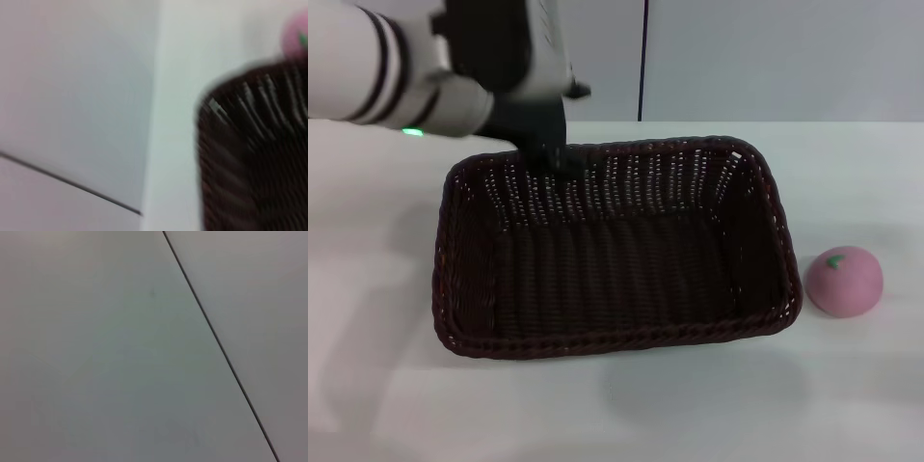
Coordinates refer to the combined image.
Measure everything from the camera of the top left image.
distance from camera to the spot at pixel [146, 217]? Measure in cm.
39.7 centimetres.
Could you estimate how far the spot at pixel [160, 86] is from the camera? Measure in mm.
495 millimetres.
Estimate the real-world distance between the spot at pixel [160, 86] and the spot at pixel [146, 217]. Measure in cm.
21.2 centimetres.
